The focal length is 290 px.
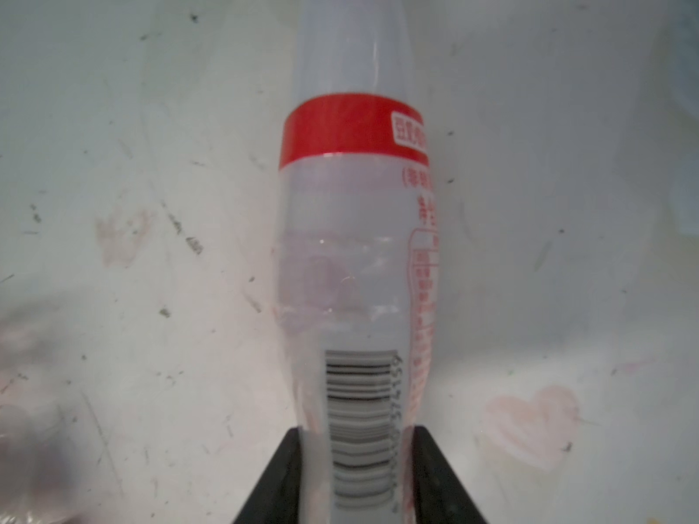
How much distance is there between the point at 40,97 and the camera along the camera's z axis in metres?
0.143

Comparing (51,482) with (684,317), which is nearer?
(684,317)

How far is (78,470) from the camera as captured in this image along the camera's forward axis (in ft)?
0.461

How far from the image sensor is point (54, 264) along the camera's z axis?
0.466ft

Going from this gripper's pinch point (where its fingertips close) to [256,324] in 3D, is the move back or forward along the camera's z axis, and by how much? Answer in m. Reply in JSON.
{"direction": "forward", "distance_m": 0.039}

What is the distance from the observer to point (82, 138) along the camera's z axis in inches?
5.53

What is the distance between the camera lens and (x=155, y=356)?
5.36 inches

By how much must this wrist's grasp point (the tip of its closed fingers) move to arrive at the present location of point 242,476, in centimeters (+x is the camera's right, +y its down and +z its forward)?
(-4.9, 3.7, 3.9)

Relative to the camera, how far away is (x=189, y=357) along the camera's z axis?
0.134m

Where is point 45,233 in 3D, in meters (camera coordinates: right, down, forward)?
(-0.144, -0.012, 0.143)

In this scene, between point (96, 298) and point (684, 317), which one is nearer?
point (684, 317)

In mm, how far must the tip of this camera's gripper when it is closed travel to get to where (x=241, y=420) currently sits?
64

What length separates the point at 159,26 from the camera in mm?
136

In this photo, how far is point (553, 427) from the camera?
0.117m

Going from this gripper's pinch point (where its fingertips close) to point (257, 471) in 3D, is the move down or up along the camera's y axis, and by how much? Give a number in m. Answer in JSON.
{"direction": "down", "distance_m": 0.035}

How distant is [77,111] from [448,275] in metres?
0.181

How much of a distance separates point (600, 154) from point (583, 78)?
0.028m

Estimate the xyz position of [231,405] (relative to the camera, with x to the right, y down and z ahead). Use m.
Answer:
(-0.053, 0.061, 0.132)

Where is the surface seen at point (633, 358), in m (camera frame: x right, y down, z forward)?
(0.112, 0.036, 0.114)

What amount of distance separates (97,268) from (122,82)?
8.0cm

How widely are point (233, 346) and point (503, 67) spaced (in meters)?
0.157

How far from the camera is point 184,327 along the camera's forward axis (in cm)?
13.5

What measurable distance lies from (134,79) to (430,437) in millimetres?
182

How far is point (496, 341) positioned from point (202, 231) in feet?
0.440
